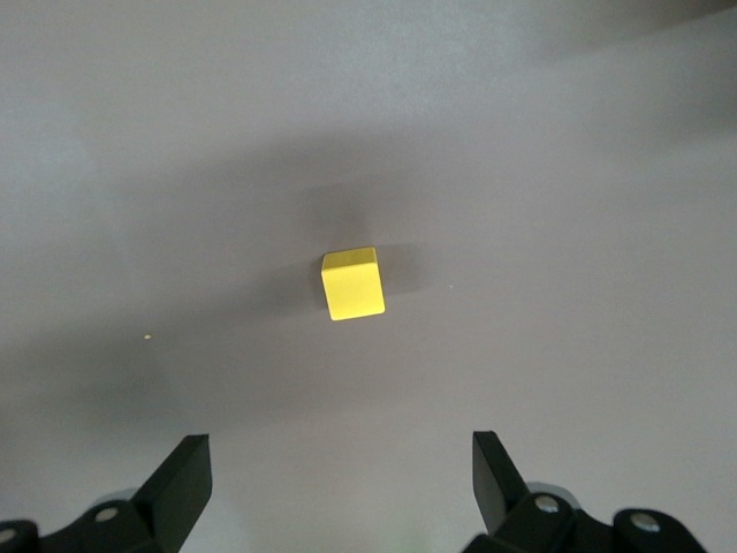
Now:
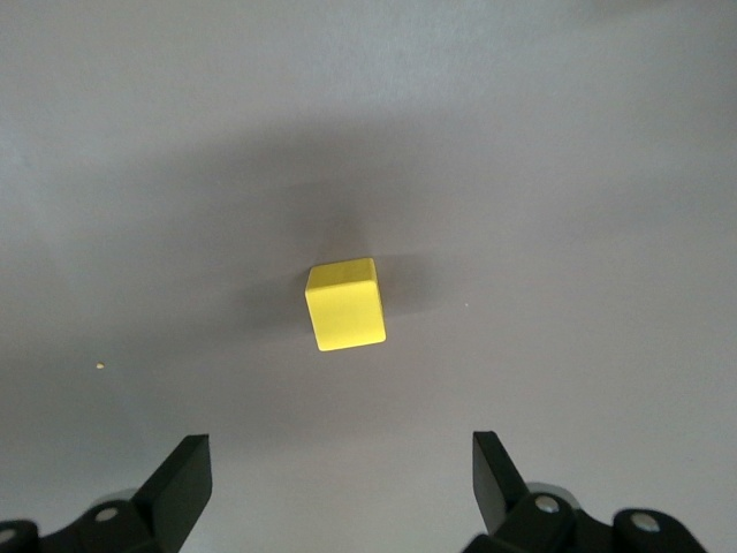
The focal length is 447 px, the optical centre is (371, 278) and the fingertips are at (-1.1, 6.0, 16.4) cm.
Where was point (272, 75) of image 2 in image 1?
[295, 100]
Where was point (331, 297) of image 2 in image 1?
[341, 276]
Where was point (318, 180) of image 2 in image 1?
[331, 183]
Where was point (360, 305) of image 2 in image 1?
[365, 283]
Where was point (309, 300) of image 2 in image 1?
[324, 278]
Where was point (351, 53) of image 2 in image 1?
[359, 84]
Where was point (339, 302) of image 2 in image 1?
[348, 280]
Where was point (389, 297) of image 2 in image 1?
[388, 279]
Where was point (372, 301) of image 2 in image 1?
[374, 280]
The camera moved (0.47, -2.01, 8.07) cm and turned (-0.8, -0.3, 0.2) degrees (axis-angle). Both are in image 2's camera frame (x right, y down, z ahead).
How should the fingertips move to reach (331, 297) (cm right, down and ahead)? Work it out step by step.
Match in image 1: (341, 276)
Lens distortion: small
Corrected for the turn = (341, 276) rotated by (0.8, 0.3, -0.2) degrees = (343, 270)
Shift in y = 270 - 297 = -27 px
Pixels from centre = 270 - 278 = -8 px
Depth = (focal length * move down - pixels from centre * move ahead) / shift = (447 * (-2.01) - (-8) * 8.07) / (-27) = (-898.47 - (-64.56)) / (-27) = -833.91 / (-27) = 30.9 cm
Right of the camera = (x - centre x) * depth / focal length = (331 - 371) * 30.9 / 447 = -2.8 cm
Down from the camera = (y - centre y) * depth / focal length = (297 - 278) * 30.9 / 447 = 1.3 cm
From the fingertips = (right, down, depth) - fingertips = (-2.8, 1.3, 30.9) - (-1.1, 6.0, 16.4) = (-1.7, -4.7, 14.5) cm
If I closed now, would that point be between the fingertips? no
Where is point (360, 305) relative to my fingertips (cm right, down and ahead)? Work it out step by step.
Match in image 1: (365, 283)
Lens distortion: small
Corrected for the turn = (365, 283) rotated by (0.8, 0.3, -0.2) degrees = (367, 277)
Shift in y = 277 - 305 = -28 px
Pixels from centre = 277 - 278 = -1 px
Depth = (focal length * move down - pixels from centre * move ahead) / shift = (447 * (-2.01) - (-1) * 8.07) / (-28) = (-898.47 - (-8.07)) / (-28) = -890.4 / (-28) = 31.8 cm
Right of the camera = (x - centre x) * depth / focal length = (360 - 371) * 31.8 / 447 = -0.8 cm
Down from the camera = (y - centre y) * depth / focal length = (305 - 278) * 31.8 / 447 = 1.9 cm
From the fingertips = (right, down, depth) - fingertips = (-0.8, 1.9, 31.8) - (-1.1, 6.0, 16.4) = (0.3, -4.1, 15.4) cm
If I closed now, would that point be between the fingertips? no
